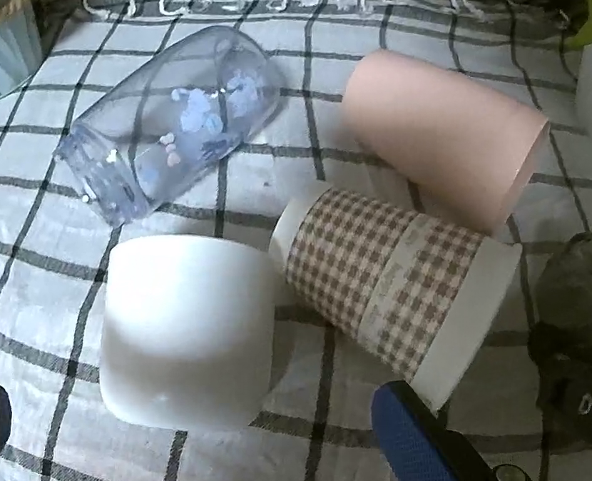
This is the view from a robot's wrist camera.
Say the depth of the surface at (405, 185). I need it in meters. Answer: 0.246 m
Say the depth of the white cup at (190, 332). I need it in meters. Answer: 0.137 m
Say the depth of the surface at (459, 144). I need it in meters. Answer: 0.194 m
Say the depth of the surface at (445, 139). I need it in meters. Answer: 0.199 m
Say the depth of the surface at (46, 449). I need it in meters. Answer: 0.160 m
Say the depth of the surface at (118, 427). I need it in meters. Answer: 0.171 m
